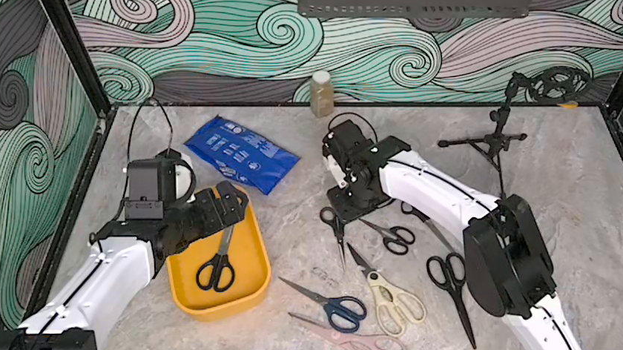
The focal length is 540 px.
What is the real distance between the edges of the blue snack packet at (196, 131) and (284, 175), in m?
0.222
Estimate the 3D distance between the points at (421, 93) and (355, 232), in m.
0.398
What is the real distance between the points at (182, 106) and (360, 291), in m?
0.621
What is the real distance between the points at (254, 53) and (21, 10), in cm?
44.5
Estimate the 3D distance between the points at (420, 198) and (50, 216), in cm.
76.2
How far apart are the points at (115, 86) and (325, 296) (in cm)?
70.0
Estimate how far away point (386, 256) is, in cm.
98.8
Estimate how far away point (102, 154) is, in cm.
114.9
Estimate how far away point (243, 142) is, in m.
1.128
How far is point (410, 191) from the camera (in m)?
0.732
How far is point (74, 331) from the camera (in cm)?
45.9
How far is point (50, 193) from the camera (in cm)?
106.6
